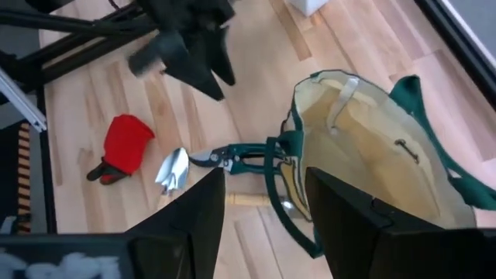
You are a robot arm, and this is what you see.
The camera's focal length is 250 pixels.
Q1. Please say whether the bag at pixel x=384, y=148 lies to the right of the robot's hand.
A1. Yes

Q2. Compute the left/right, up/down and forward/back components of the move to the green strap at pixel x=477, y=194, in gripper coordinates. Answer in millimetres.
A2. Right by 175 millimetres, then down by 57 millimetres, then forward by 77 millimetres

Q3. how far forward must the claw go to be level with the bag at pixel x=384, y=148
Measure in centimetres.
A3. 17.4 centimetres

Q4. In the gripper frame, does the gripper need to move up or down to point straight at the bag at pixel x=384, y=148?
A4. Down

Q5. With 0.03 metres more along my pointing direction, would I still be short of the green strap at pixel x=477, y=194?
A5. Yes

